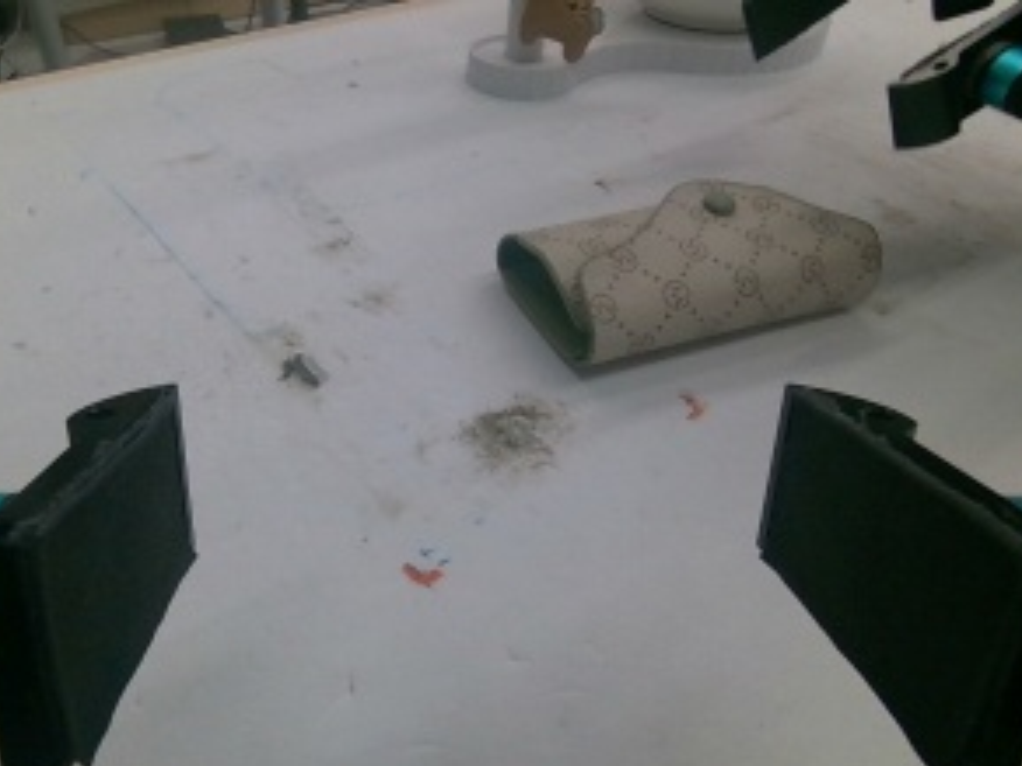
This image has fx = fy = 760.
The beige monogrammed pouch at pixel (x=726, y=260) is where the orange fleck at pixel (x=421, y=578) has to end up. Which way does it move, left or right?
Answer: right
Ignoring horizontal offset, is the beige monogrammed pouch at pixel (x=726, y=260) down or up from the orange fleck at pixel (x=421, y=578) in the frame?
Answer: up
